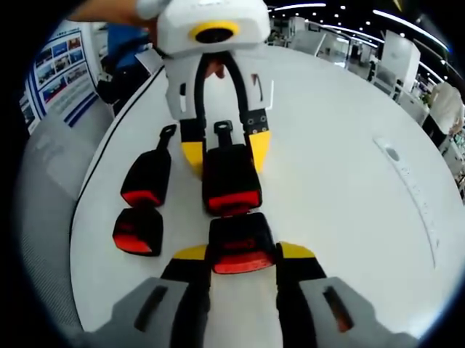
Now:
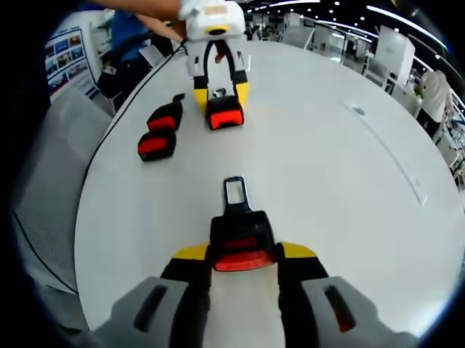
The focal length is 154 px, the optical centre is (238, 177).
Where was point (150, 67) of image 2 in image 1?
[148, 73]
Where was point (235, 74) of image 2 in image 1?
[249, 115]
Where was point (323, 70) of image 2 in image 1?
[343, 86]
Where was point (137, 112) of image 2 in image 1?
[120, 147]
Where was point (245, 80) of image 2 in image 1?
[265, 128]
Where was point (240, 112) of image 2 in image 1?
[256, 195]
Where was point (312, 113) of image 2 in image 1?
[348, 171]
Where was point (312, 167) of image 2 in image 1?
[343, 273]
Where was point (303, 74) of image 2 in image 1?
[325, 94]
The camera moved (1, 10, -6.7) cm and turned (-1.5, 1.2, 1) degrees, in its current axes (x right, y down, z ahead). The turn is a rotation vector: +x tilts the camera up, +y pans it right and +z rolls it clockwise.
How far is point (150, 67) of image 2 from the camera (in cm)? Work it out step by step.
Match in image 1: (148, 73)
Lens distortion: too large to triangulate
Estimated depth ≈ 77.3 cm
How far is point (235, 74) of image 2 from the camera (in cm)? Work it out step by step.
Match in image 1: (249, 115)
Lens distortion: too large to triangulate
Estimated depth ≈ 19.6 cm
